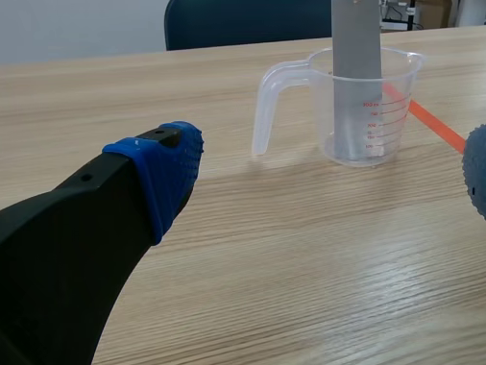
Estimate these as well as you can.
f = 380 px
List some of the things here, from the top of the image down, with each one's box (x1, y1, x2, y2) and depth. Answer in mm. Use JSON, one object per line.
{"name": "clear plastic measuring cup", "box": [252, 48, 424, 166], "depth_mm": 294}
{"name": "orange ribbon", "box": [383, 83, 466, 154], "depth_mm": 371}

